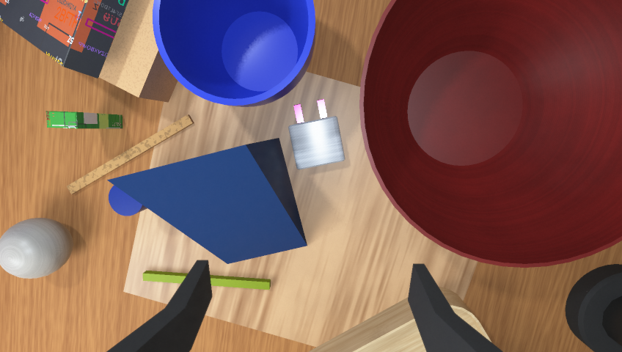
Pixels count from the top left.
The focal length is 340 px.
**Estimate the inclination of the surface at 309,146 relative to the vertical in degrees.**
90

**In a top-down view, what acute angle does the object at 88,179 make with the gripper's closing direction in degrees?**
30

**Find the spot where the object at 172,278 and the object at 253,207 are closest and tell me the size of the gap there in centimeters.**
1.3

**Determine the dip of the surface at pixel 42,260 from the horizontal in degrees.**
50

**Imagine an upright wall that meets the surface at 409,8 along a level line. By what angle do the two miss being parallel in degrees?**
21

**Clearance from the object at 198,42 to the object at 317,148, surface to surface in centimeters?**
1.5

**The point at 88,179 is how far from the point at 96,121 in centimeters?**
7.5

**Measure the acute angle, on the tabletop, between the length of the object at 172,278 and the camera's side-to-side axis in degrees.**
3

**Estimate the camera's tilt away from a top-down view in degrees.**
8

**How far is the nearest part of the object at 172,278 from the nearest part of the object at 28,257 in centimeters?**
6.9

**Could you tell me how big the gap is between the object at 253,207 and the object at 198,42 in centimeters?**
2.6

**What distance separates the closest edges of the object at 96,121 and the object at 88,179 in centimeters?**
2.1

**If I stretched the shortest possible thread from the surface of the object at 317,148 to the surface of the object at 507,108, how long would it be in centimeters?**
4.6

